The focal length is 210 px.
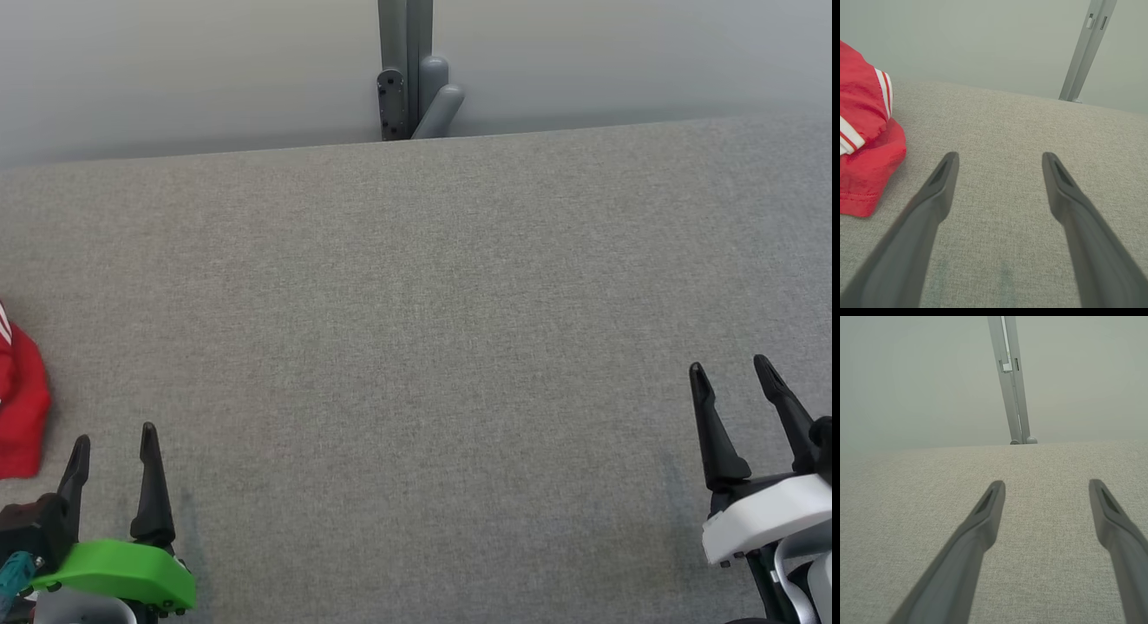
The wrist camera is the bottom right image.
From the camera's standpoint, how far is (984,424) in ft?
2.280

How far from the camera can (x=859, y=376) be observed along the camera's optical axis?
0.718m

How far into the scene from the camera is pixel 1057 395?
1.936ft

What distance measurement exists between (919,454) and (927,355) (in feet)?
1.065

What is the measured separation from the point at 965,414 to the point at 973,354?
0.584ft

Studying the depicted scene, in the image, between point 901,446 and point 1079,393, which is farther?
point 901,446

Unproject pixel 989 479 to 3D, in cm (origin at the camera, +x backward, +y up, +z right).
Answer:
(-33.8, -1.5, -0.6)

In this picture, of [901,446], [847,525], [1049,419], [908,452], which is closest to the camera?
[847,525]

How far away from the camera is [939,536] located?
0.267m

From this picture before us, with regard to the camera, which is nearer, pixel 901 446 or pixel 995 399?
pixel 995 399

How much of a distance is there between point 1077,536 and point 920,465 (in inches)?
12.50

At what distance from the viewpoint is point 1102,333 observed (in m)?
0.473

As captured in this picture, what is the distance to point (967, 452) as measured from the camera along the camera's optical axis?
443 mm

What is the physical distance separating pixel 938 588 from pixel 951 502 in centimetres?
25.3

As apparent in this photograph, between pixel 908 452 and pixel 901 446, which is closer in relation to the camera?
pixel 908 452

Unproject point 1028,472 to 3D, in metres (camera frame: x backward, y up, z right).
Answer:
(-0.330, -0.004, 0.054)

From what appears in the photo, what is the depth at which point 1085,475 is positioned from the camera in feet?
0.969

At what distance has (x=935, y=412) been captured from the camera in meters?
0.718

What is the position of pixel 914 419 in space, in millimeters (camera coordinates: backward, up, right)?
(-755, 167, -257)

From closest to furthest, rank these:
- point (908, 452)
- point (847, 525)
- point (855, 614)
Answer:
point (855, 614), point (847, 525), point (908, 452)

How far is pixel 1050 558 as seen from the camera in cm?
20.7

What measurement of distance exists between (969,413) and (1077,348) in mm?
365

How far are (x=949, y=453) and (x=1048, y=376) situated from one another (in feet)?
1.144
